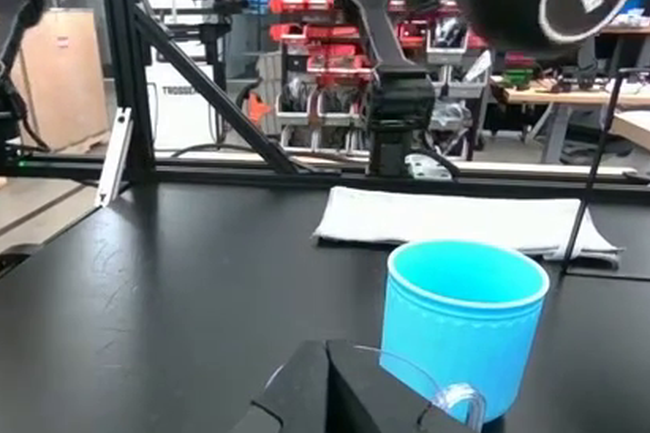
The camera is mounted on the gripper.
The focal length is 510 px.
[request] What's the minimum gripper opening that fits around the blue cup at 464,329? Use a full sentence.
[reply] The real width of the blue cup at 464,329 is roughly 8.1 cm.
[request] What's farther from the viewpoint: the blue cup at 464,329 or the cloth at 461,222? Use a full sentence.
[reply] Given the blue cup at 464,329 and the cloth at 461,222, the farther one from the lens is the cloth.
